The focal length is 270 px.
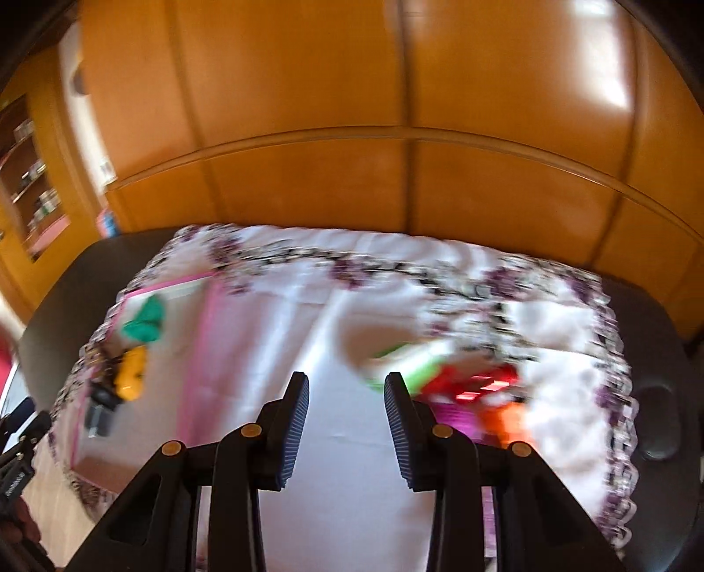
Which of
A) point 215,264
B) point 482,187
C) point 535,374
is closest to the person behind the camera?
point 535,374

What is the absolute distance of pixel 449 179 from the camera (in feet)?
1.180

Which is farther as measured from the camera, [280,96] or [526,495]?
[280,96]

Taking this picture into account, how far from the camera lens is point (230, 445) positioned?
0.068m

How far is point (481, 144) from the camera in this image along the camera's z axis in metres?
0.302

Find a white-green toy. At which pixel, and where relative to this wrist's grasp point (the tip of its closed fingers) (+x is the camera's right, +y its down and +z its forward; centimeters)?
(411, 362), offset (5.3, 1.0, 8.9)

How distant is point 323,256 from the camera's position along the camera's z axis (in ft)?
1.254

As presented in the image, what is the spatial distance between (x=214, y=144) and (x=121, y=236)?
519 mm

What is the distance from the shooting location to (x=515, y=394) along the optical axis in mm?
226

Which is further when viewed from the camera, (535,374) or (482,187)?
(482,187)

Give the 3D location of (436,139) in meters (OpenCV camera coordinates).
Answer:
(0.130, -0.242, 0.320)

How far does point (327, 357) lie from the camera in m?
0.277

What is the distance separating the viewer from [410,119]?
0.306m

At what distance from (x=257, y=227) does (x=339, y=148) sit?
209 millimetres

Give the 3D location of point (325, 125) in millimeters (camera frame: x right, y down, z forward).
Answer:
(-31, -274, 340)

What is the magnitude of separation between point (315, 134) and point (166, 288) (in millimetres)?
328

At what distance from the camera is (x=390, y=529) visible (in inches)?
6.35

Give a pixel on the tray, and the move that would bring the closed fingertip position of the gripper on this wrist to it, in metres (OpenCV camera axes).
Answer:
(199, 351), offset (-0.173, 0.016, 0.154)

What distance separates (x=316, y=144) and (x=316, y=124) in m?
0.036
